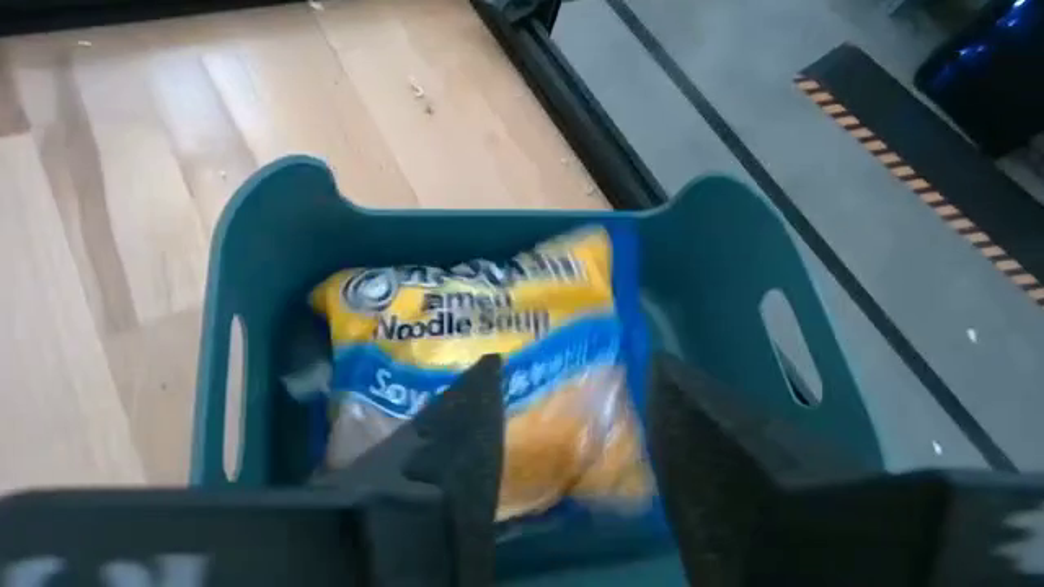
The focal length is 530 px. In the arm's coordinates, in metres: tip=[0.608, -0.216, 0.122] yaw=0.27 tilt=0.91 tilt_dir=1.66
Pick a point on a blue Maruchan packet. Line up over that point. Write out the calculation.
Blue Maruchan packet: pixel (563, 357)
Going straight down, the gripper lands at: (482, 492)
Error right in the picture ~ 0.025 m
Error up in the picture ~ 0.045 m
Picture right, in the arm's axes = (cos(yaw), sin(yaw)) = (cos(0.27), sin(0.27)) = (0.964, 0.267)
Picture up, in the arm's axes = (-sin(yaw), cos(yaw)) = (-0.267, 0.964)
Move = error right * picture right + error up * picture up = 0.025 * (0.964, 0.267) + 0.045 * (-0.267, 0.964) = (0.012, 0.050) m
Goal = tip + move = (0.608, -0.216) + (0.012, 0.050) = (0.620, -0.166) m
Distance to move = sqrt(0.012**2 + 0.050**2) = 0.051 m
Already lined up (within 0.02 m)? 0.051 >= 0.02, so no
